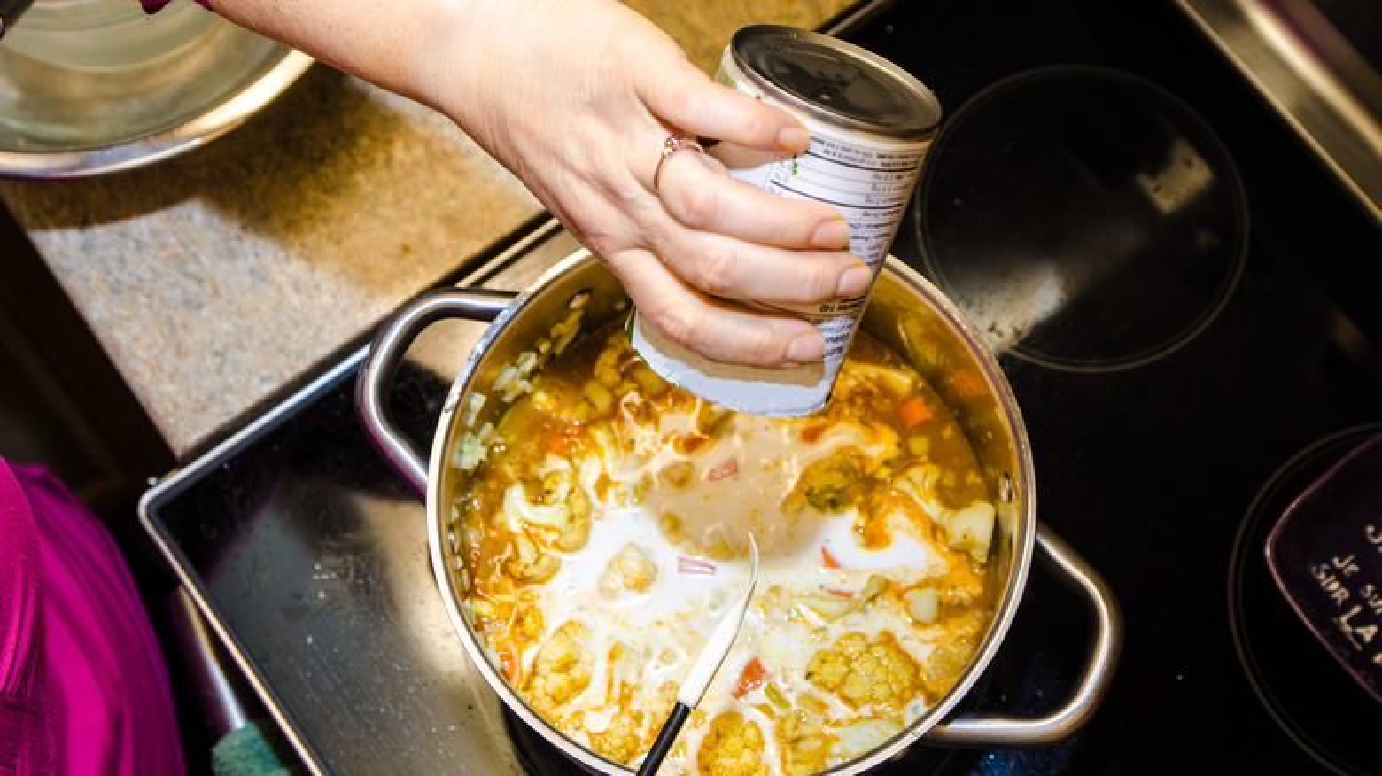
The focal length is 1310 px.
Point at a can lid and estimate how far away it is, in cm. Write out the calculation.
Position in the image: (835, 80)
Edge pixels: (730, 41), (939, 121)
Size in the image = sqrt((939 - 730)^2 + (121 - 41)^2) = 224 px
Physical size ≈ 7.4 cm
Depth = focal length * physical size / size in the image = 1310 * 7.4 / 224 = 43.3 cm
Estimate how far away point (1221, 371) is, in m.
0.623
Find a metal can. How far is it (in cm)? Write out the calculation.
Position in the image: (831, 170)
Edge pixels: (746, 411), (856, 46)
Size in the image = sqrt((856 - 746)^2 + (411 - 46)^2) = 381 px
Physical size ≈ 12.5 cm
Depth = focal length * physical size / size in the image = 1310 * 12.5 / 381 = 43.0 cm
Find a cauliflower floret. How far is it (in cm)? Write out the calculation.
Position in the image: (867, 672)
Edge pixels: (810, 663), (918, 681)
Size in the image = sqrt((918 - 810)^2 + (681 - 663)^2) = 109 px
Physical size ≈ 4.7 cm
Depth = focal length * physical size / size in the image = 1310 * 4.7 / 109 = 56.5 cm
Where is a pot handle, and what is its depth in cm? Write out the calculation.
Position in the image: (1086, 682)
Edge pixels: (1001, 746), (1104, 582)
Size in the image = sqrt((1104 - 1001)^2 + (746 - 582)^2) = 194 px
Physical size ≈ 7.4 cm
Depth = focal length * physical size / size in the image = 1310 * 7.4 / 194 = 50.0 cm
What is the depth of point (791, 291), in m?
0.431
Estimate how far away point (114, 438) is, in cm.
75.2
